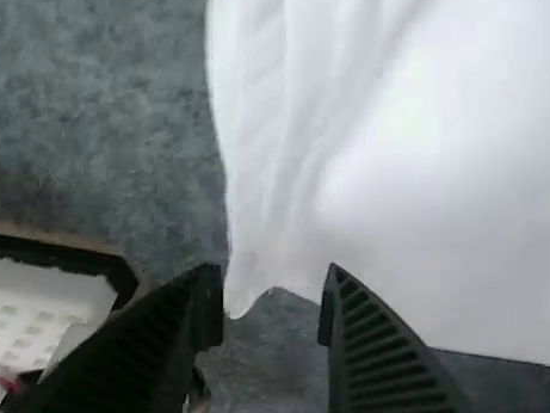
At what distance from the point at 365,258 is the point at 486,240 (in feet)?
0.113

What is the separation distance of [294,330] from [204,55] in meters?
0.098

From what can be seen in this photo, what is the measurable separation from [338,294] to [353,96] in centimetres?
5.0

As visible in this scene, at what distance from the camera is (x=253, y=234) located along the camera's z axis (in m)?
0.162

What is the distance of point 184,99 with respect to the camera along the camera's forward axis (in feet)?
0.459

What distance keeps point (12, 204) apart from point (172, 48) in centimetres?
7.4

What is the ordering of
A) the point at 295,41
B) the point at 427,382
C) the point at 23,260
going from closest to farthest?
1. the point at 427,382
2. the point at 295,41
3. the point at 23,260

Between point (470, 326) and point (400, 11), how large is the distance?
10.6 centimetres

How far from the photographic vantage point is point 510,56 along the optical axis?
0.131 meters

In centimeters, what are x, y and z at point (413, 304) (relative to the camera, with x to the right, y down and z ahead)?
(4.4, 3.1, 17.6)

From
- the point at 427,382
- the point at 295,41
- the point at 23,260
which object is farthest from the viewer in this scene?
the point at 23,260

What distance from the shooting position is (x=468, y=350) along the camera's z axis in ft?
0.613

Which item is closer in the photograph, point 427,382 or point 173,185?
point 427,382

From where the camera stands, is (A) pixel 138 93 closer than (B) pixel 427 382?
No

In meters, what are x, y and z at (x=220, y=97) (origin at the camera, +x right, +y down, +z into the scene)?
(-0.014, -0.028, 0.138)

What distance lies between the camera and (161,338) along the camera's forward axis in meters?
0.106

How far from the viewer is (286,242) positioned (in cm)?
16.4

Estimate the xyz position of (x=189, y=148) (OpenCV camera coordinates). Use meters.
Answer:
(-0.024, -0.016, 0.148)

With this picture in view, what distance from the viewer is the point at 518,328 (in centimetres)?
18.0

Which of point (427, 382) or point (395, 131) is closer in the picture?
point (427, 382)

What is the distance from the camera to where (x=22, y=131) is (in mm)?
148

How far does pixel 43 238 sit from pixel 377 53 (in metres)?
0.116

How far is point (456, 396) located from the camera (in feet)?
0.296
